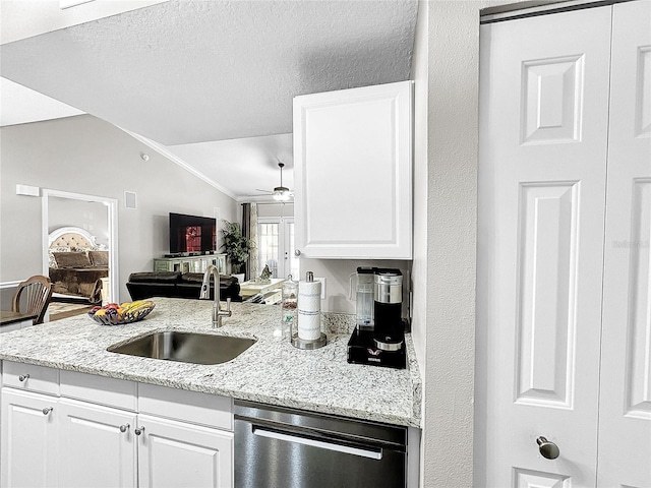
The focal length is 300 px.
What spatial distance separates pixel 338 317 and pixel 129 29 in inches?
62.2

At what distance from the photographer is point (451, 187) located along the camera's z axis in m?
0.80

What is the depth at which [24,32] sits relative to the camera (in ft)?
4.17

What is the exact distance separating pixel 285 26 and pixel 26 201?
4582mm

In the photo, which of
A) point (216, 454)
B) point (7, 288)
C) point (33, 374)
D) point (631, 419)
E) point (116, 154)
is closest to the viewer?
point (631, 419)

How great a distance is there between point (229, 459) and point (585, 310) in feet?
3.85

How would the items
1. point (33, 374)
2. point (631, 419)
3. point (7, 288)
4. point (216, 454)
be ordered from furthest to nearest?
point (7, 288)
point (33, 374)
point (216, 454)
point (631, 419)

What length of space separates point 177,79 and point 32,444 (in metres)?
1.79

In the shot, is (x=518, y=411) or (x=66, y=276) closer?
(x=518, y=411)

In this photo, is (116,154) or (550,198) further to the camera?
(116,154)

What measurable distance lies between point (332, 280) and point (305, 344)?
432 millimetres

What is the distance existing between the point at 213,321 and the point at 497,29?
1.71m

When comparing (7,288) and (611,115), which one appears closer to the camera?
(611,115)

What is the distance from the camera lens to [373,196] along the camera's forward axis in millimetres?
1218

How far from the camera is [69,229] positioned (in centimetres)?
610

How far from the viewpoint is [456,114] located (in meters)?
0.80

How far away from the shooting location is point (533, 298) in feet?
2.57

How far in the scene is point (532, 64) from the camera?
770 mm

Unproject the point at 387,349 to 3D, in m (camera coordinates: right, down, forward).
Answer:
(0.24, 0.41, 1.18)

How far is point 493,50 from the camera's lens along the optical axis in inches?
31.0

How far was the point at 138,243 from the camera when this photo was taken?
5414 mm

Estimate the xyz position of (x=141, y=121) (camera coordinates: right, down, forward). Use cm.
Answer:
(-126, -84, 207)

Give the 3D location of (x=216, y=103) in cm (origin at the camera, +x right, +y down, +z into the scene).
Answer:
(-65, -84, 180)
